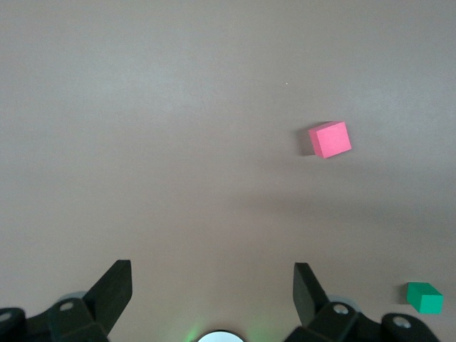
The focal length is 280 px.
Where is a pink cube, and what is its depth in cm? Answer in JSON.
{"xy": [330, 139], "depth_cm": 55.9}
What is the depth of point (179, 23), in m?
0.575
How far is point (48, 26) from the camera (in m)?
0.581
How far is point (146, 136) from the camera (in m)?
0.624
